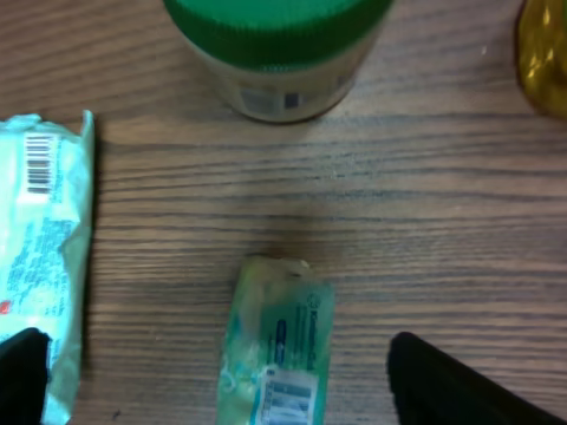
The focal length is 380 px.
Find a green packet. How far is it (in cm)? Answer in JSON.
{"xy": [277, 352], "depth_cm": 11.0}
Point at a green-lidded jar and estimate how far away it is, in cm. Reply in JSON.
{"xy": [282, 48], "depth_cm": 8.8}
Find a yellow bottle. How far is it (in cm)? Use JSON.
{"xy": [564, 28], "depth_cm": 12.3}
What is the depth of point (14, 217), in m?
0.158
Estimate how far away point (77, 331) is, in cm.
16.0
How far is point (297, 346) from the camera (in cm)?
11.0
